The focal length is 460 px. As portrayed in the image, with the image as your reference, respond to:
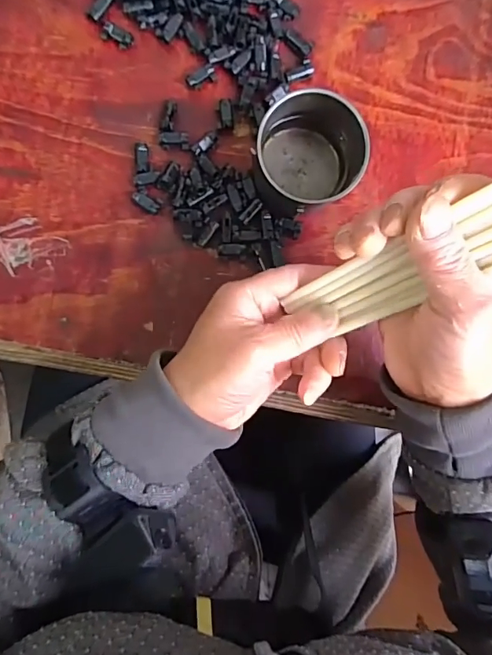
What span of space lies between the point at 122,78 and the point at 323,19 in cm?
17.5

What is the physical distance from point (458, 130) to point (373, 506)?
34.9 centimetres

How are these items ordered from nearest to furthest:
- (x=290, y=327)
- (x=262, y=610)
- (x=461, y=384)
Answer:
(x=461, y=384) < (x=290, y=327) < (x=262, y=610)

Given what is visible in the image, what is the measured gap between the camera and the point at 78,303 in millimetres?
370

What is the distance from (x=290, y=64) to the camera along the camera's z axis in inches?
15.13

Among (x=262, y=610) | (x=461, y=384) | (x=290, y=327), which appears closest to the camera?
(x=461, y=384)

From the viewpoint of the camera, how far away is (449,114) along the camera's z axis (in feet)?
1.291

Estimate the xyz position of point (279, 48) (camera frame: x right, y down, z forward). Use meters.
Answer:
(0.028, -0.231, 0.380)

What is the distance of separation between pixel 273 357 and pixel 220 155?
194mm

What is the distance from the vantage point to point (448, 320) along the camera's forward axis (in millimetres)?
235

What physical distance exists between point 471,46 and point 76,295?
0.393 meters

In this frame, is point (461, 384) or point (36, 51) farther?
point (36, 51)

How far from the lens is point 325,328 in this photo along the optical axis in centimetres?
28.1

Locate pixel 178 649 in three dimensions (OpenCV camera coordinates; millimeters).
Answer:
(-39, 186, 266)

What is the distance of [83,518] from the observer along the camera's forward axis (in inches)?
11.13

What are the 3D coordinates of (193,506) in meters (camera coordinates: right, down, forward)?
(-0.042, 0.145, 0.371)

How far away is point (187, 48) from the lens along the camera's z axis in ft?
1.227

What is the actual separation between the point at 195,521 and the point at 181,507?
0.015 metres

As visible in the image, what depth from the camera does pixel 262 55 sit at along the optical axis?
1.214 feet

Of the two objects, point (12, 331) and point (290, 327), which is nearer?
point (290, 327)

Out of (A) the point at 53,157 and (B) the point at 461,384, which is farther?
(A) the point at 53,157

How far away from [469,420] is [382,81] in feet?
0.956

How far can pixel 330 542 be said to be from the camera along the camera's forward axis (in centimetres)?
39.5
